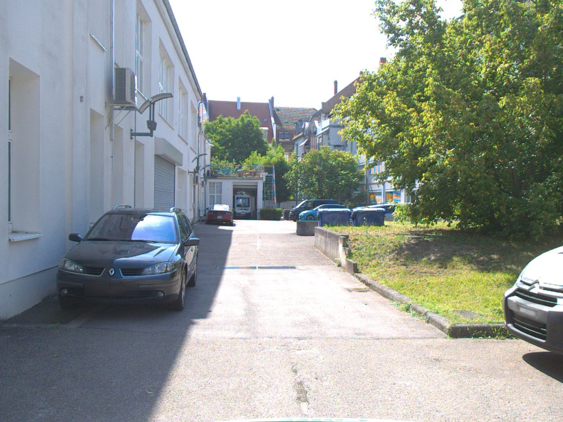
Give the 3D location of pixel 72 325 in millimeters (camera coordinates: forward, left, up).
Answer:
(7347, 2676, -1394)

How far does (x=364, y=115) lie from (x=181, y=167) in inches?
586

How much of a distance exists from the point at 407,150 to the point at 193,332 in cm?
932

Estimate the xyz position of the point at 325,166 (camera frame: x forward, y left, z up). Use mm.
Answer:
(62361, -4819, 4654)

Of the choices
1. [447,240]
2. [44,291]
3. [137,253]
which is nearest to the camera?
[137,253]

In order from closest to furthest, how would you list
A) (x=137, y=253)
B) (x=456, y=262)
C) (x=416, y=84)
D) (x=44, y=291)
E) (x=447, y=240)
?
(x=137, y=253) → (x=44, y=291) → (x=456, y=262) → (x=447, y=240) → (x=416, y=84)

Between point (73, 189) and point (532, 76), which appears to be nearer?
point (73, 189)

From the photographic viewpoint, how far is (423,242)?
1404 centimetres

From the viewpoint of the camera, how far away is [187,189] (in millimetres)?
33051

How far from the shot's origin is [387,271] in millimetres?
12428

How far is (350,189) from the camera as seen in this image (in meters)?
69.2

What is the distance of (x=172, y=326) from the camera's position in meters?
7.12

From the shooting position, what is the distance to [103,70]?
40.7 feet

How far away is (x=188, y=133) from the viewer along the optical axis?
32.8 metres

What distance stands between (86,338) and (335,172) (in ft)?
184

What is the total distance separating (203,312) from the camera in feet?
26.9

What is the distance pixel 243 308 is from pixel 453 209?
39.1 feet

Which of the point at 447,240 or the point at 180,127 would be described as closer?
the point at 447,240

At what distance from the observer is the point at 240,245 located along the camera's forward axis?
21.3 m

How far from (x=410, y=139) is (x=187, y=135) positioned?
20074mm

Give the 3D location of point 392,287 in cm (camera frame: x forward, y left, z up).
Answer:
(1041, -204, -134)

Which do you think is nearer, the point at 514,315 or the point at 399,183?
the point at 514,315

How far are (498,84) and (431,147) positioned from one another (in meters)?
3.09
